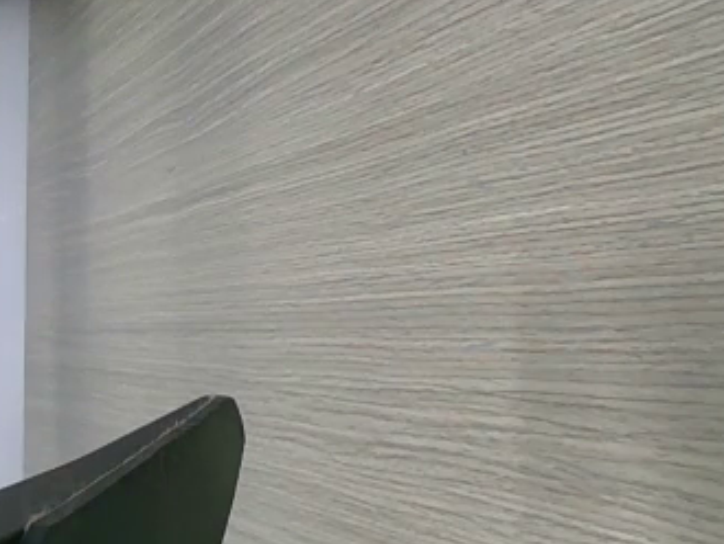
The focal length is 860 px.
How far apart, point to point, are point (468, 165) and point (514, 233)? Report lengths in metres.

0.030 metres

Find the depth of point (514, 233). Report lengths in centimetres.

23.9 centimetres

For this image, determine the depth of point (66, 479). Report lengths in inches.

4.3 inches

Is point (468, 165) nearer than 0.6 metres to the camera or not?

yes

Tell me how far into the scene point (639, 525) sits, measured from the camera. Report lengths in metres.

0.194 metres

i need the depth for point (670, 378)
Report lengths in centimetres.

18.9 centimetres

